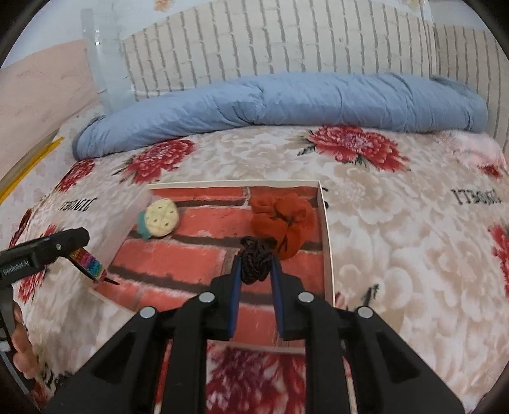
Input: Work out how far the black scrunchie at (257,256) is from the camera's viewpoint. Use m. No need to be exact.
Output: roughly 0.12 m
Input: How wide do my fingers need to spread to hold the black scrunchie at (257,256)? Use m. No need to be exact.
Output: roughly 0.02 m
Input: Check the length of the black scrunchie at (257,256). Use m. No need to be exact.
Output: roughly 0.03 m
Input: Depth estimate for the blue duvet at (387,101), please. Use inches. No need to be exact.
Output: roughly 18 in
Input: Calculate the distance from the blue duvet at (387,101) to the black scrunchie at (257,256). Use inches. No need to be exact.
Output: roughly 26 in
